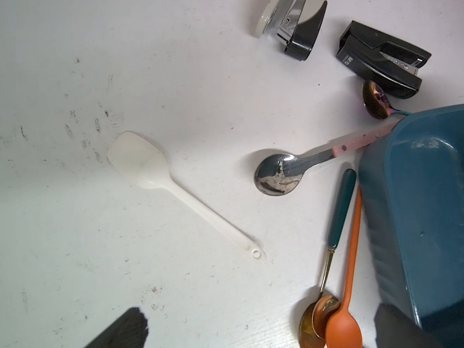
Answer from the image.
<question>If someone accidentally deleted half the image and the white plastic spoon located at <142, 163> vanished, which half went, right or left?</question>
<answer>left</answer>
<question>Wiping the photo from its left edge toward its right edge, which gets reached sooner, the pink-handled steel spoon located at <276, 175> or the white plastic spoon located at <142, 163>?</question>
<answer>the white plastic spoon</answer>
